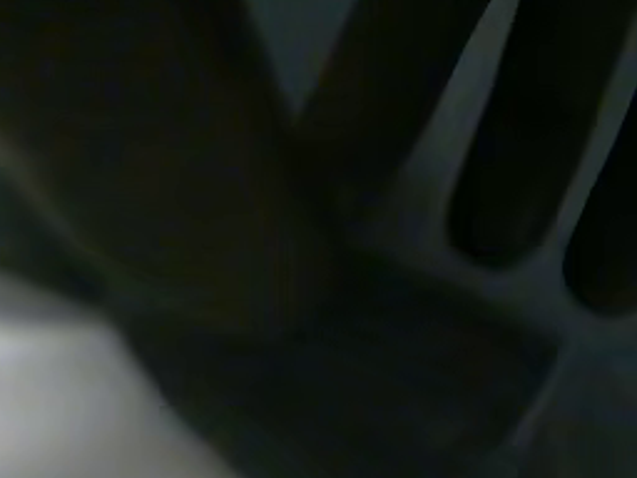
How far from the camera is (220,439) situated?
172 mm

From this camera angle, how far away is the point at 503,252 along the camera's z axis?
0.458 feet

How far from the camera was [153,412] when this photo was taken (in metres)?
0.171

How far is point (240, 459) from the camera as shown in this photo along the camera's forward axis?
0.563 feet

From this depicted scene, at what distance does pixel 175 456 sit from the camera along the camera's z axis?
0.548 feet

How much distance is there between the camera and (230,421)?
17.5 centimetres

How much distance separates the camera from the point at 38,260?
180mm

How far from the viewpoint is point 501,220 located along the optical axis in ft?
0.452
